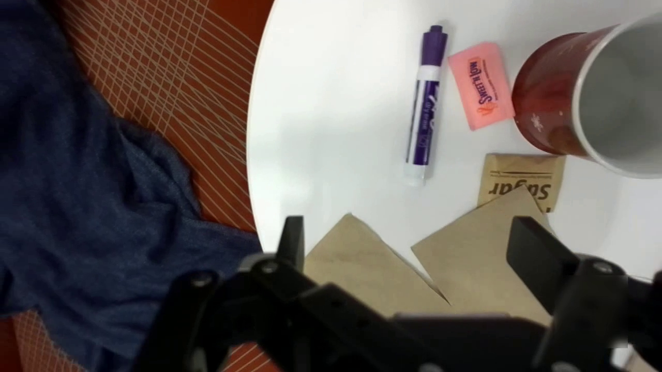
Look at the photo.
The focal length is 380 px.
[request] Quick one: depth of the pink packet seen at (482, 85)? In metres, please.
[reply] 0.297m.
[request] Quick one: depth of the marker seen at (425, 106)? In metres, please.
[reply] 0.301m.
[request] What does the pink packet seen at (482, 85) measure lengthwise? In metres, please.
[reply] 0.062m.
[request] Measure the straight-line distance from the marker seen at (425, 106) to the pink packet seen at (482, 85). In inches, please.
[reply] 1.8in.
